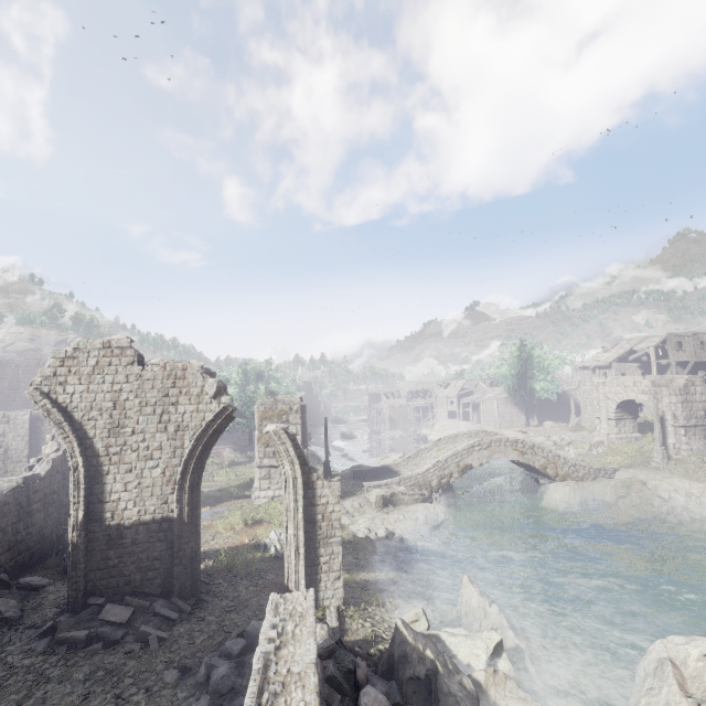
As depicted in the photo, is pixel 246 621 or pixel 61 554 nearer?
pixel 246 621

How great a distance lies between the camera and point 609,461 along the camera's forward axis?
2970 cm

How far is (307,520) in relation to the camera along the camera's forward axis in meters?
11.0

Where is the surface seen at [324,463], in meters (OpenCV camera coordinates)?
(-2.31, 9.12, 29.03)

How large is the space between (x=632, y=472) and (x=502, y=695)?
24.8 meters

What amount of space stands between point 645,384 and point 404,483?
74.3 feet

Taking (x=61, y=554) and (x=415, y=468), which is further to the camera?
(x=415, y=468)

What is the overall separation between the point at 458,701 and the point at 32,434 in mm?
34917

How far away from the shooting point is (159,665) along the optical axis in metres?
7.78

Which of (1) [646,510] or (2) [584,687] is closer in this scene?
(2) [584,687]

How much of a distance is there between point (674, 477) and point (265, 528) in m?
27.6

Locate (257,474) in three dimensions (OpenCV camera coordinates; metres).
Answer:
(-5.79, 7.40, 21.44)

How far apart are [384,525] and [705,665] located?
13243mm

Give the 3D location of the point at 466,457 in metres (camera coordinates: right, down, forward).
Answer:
(8.02, 7.40, 25.05)

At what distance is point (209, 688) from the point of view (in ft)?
23.1

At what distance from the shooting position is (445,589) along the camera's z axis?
1440cm

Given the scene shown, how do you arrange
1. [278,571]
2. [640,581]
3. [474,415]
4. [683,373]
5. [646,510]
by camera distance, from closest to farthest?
1. [278,571]
2. [640,581]
3. [646,510]
4. [683,373]
5. [474,415]

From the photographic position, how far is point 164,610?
9.30m

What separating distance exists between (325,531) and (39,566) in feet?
38.5

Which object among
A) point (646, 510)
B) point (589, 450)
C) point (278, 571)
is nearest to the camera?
point (278, 571)

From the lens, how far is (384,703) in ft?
23.2

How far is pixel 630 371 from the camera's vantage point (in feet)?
133

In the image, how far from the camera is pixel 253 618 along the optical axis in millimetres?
9875
